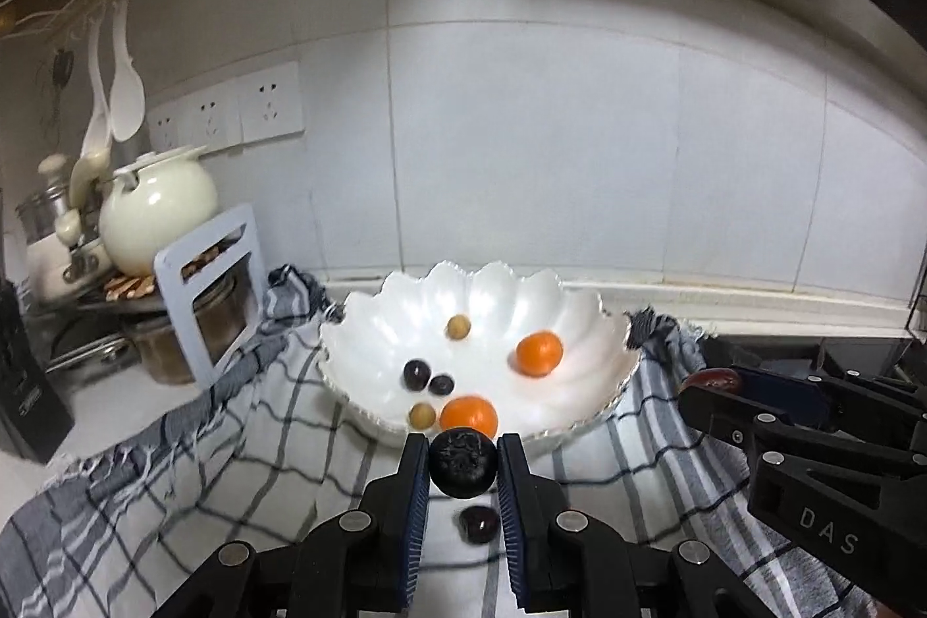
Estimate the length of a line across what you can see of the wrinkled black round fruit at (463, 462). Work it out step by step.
Physical span ~ 2.2 cm
Edge pixels: (463, 427), (463, 499)
Apparent span = 499 - 427 = 72 px
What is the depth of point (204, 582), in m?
0.053
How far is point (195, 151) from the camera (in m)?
0.340
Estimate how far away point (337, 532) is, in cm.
7.3
